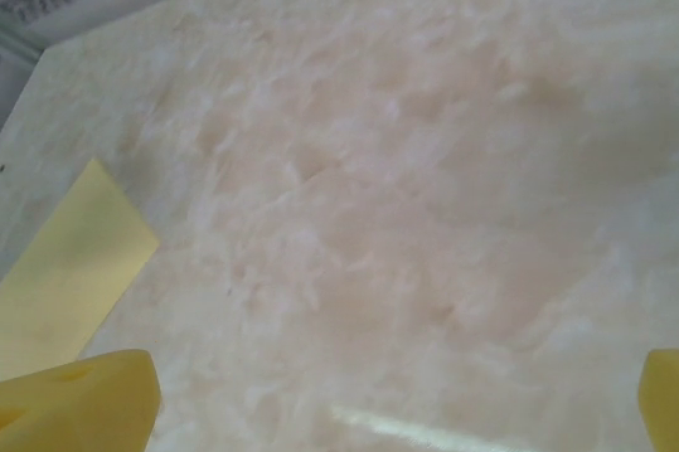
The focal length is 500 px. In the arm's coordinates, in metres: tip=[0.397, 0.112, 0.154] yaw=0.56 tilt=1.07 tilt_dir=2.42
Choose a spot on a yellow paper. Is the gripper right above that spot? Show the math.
Yellow paper: at (96, 243)
Spot straight below the gripper: (558, 432)
Gap right in the image ~ -0.360 m
Gap up in the image ~ 0.158 m
Image right, in the arm's axes = (cos(yaw), sin(yaw)) = (cos(0.56), sin(0.56)) = (0.847, 0.531)
Image up, in the arm's axes = (-sin(yaw), cos(yaw)) = (-0.531, 0.847)
Move = gap right * image right + gap up * image up = -0.360 * (0.847, 0.531) + 0.158 * (-0.531, 0.847) = (-0.389, -0.057) m
Target = tip + move = (0.397, 0.112) + (-0.389, -0.057) = (0.008, 0.055) m
Distance to move = sqrt((-0.389)**2 + (-0.057)**2) = 0.393 m
Lined up (within 0.02 m)? 0.393 >= 0.02, so no
